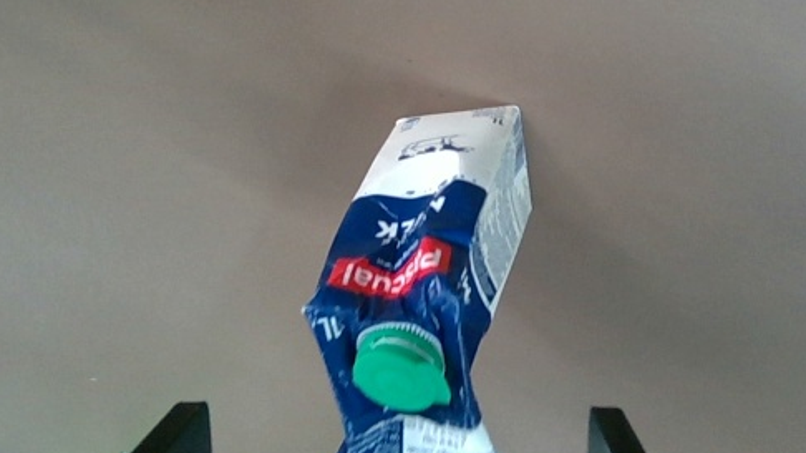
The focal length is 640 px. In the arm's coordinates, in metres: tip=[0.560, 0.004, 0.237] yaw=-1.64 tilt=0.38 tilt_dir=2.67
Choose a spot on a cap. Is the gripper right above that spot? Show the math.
Cap: at (398, 372)
Going straight down, the gripper lands at: (445, 272)
Gap right in the image ≈ -0.012 m
Gap up in the image ≈ -0.023 m
Image right, in the arm's axes = (cos(yaw), sin(yaw)) = (cos(-1.64), sin(-1.64)) = (-0.069, -0.998)
Image up, in the arm's axes = (-sin(yaw), cos(yaw)) = (0.998, -0.069)
Move = gap right * image right + gap up * image up = -0.012 * (-0.069, -0.998) + (-0.023) * (0.998, -0.069) = (-0.022, 0.014) m
Goal = tip + move = (0.560, 0.004) + (-0.022, 0.014) = (0.538, 0.018) m
Distance to move = sqrt((-0.022)^2 + 0.014^2) = 0.026 m
Lined up (within 0.02 m)? 0.026 >= 0.02, so no
